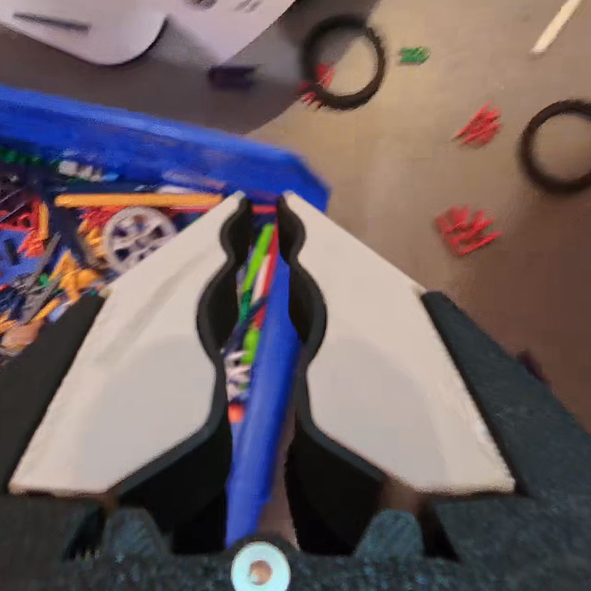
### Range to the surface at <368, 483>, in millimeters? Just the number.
69

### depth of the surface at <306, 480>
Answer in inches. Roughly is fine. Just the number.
3

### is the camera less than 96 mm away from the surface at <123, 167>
No

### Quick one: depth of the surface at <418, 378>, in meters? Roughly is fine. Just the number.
0.08

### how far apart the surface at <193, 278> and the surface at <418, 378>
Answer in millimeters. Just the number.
46

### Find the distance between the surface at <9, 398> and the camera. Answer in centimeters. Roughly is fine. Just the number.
7

